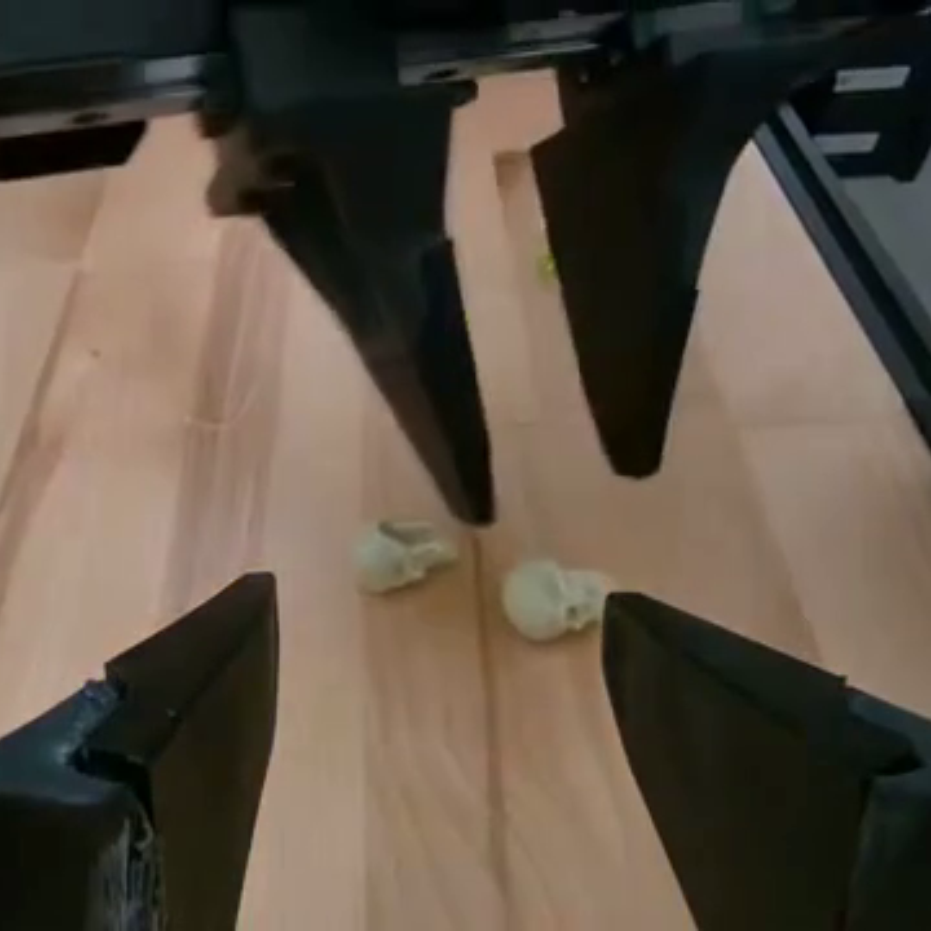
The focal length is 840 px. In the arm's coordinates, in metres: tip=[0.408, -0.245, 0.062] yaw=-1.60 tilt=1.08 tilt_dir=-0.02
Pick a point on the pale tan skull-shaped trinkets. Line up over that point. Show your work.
Pale tan skull-shaped trinkets: at (404, 554)
Going straight down, the gripper lands at: (422, 804)
Error right in the image ≈ -0.002 m
Error up in the image ≈ 0.056 m
Image right, in the arm's axes = (cos(yaw), sin(yaw)) = (cos(-1.60), sin(-1.60)) = (-0.029, -1.000)
Image up, in the arm's axes = (-sin(yaw), cos(yaw)) = (1.000, -0.029)
Move = error right · image right + error up · image up = -0.002 · (-0.029, -1.000) + 0.056 · (1.000, -0.029) = (0.056, 0.000) m
Goal = tip + move = (0.408, -0.245) + (0.056, 0.000) = (0.464, -0.245) m
Length of the move = √(0.056² + 0.000²) = 0.056 m
Already lined up (within 0.02 m)? 0.056 ≥ 0.02, so no
